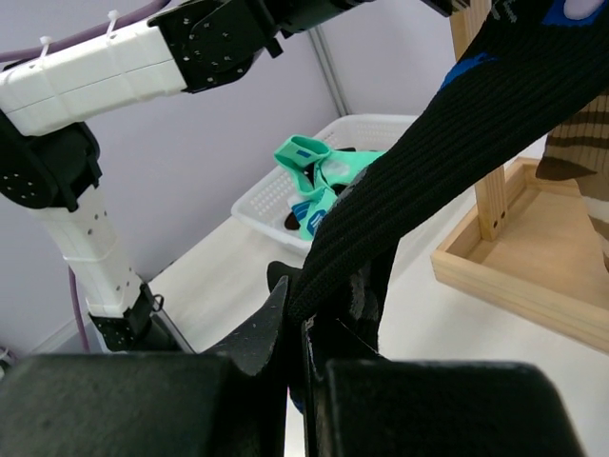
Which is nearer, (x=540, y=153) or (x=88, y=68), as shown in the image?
(x=88, y=68)

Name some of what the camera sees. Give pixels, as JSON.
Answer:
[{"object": "black sock", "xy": [457, 143]}]

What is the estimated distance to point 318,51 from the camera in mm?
997

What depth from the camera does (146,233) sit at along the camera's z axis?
87.2cm

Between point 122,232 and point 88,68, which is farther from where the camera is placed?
point 122,232

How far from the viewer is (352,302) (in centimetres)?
11.0

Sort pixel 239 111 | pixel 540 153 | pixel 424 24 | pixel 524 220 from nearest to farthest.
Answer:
pixel 524 220
pixel 540 153
pixel 424 24
pixel 239 111

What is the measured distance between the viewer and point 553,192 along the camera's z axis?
1.813 feet

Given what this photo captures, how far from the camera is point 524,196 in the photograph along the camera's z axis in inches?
22.44

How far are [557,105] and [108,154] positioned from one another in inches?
33.36

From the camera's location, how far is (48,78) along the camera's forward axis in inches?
12.08

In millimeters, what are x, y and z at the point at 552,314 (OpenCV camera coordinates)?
(266, 89, 396)

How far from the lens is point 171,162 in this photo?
86.1 centimetres

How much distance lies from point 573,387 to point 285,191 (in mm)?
552

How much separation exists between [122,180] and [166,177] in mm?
94

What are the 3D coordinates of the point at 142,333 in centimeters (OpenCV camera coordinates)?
(-25.3, 15.9, 57.8)

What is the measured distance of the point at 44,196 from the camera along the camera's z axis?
37.5cm

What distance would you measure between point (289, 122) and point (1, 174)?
2.457ft
